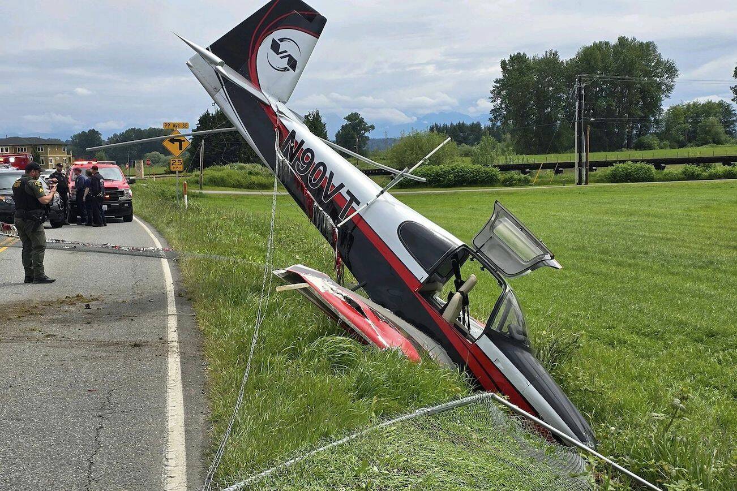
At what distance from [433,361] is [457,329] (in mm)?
743

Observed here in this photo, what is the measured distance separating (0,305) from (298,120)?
231 inches

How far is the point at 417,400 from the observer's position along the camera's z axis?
6.13 metres

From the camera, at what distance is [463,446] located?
5.17 meters

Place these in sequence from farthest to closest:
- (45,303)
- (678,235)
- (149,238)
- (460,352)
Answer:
(678,235), (149,238), (45,303), (460,352)

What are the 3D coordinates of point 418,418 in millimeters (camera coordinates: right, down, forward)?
(425, 1465, 5383)

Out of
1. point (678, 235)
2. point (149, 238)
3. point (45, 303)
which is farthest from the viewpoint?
point (678, 235)

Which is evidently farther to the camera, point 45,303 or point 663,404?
point 45,303

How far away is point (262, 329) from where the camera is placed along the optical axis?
25.1 feet

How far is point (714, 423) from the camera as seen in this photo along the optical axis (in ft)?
24.9

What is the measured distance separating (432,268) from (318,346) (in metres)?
2.08

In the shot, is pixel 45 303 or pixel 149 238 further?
pixel 149 238

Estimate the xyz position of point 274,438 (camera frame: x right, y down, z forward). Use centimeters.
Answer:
(-73, 150, 493)

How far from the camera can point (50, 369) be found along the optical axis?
6789mm

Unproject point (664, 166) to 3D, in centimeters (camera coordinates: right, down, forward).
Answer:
(2926, -781, 6284)

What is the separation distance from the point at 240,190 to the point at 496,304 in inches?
1780

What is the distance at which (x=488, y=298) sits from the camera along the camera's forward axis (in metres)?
13.5

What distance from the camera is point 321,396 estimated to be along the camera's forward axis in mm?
5707

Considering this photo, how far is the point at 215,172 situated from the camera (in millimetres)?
54531

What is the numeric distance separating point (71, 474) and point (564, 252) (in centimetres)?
1844

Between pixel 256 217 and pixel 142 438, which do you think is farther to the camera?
pixel 256 217

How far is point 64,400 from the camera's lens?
5.97 meters

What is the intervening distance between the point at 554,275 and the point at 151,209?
58.4ft
